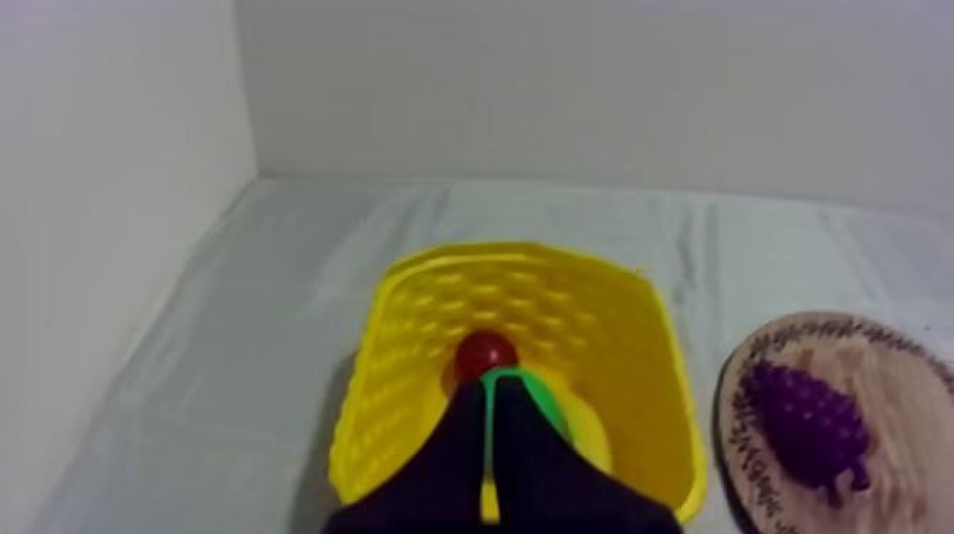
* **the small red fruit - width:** 4.4 centimeters
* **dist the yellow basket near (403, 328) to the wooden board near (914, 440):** 46.6 centimeters
